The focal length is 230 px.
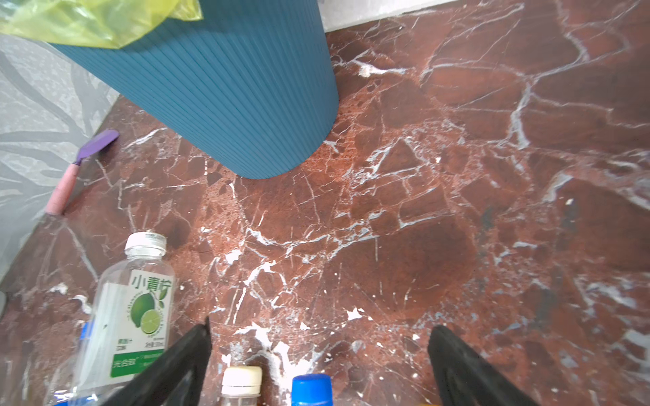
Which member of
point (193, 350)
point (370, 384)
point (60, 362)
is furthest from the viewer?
point (60, 362)

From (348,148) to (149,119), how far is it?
1.530 ft

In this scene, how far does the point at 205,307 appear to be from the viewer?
0.872 feet

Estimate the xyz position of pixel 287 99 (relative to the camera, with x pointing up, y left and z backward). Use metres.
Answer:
(0.096, 0.028, -0.222)

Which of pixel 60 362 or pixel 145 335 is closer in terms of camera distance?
pixel 145 335

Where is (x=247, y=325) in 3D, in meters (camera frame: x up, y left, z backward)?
(-0.118, 0.072, -0.239)

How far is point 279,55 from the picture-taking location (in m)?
0.191

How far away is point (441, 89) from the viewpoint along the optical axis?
265mm

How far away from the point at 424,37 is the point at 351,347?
360mm

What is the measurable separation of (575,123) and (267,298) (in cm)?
32.7

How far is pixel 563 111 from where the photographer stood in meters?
0.210

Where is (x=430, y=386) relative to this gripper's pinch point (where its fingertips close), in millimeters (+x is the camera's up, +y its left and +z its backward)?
(-76, -86, -76)

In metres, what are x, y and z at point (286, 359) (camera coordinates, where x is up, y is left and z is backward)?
(-0.135, 0.027, -0.213)

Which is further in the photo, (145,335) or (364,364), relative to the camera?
(145,335)

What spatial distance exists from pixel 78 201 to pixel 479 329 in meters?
0.684

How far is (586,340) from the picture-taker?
0.152 metres

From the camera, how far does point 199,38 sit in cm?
15.1

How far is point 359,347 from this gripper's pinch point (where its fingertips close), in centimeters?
12.6

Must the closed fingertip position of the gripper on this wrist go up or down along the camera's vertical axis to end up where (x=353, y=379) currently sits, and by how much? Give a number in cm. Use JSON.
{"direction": "down", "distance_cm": 8.5}

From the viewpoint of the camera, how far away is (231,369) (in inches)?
7.81

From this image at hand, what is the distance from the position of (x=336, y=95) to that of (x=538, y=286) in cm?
27.1

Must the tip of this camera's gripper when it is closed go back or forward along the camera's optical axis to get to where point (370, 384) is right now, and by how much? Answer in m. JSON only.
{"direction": "forward", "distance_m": 0.089}

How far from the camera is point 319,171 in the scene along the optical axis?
28.2 cm

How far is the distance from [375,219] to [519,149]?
0.144 metres

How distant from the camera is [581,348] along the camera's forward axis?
15.1 cm

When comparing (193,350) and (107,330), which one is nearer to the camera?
(193,350)

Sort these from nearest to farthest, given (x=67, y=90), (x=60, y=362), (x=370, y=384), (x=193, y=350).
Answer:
(x=193, y=350)
(x=370, y=384)
(x=60, y=362)
(x=67, y=90)
